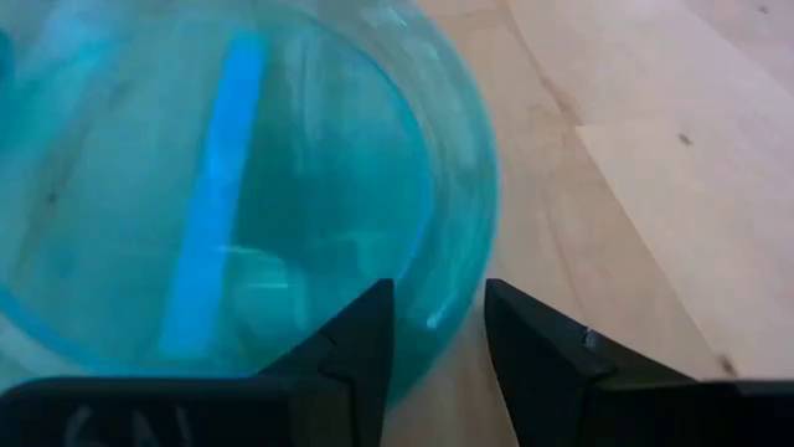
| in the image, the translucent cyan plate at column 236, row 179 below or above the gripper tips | above |
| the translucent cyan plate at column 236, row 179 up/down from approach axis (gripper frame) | up by 2.1 centimetres |
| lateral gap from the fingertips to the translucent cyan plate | left by 7.0 centimetres |
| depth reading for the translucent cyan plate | 14.4 centimetres |
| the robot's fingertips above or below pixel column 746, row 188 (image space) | below |
